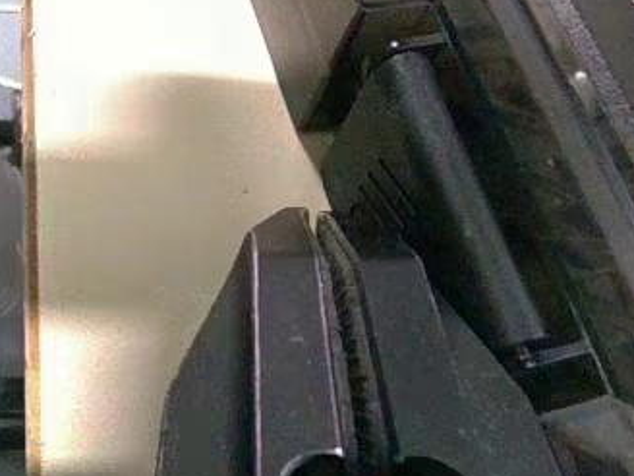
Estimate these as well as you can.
Q: Distance of the surface at (331,120) from the lens?
A: 0.111 m
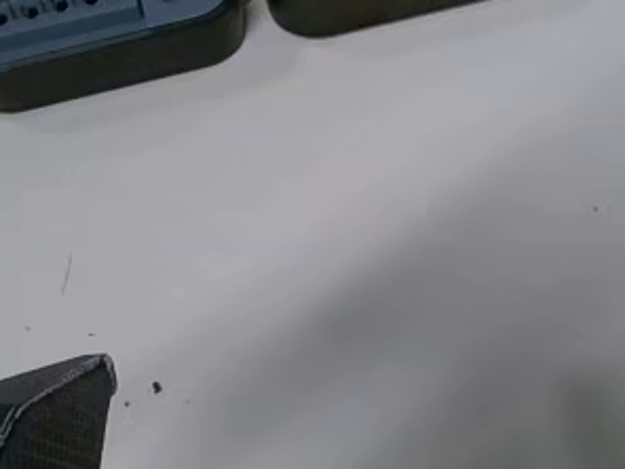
Q: Distance of the surface at (387,339) from the lens?
A: 0.170 m
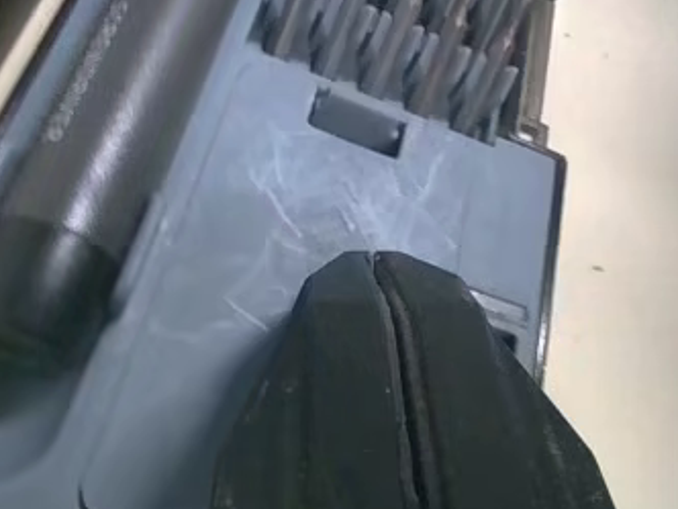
Q: Distance of the surface at (305,107) from the lens?
A: 0.116 m
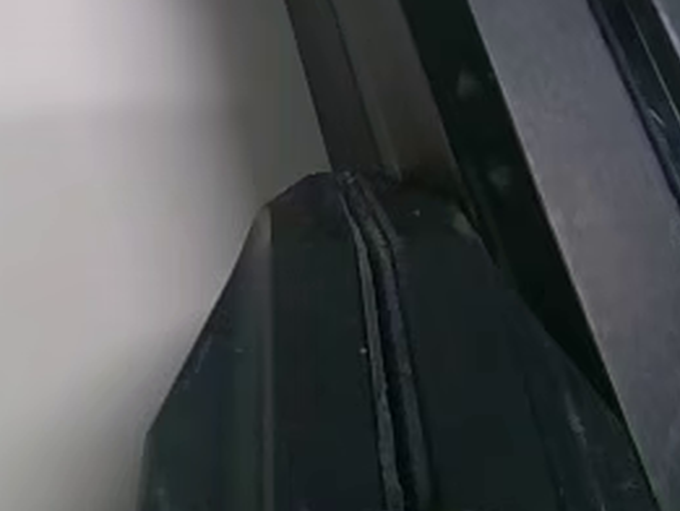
Q: Distance of the surface at (452,361) from the lens?
A: 0.067 m
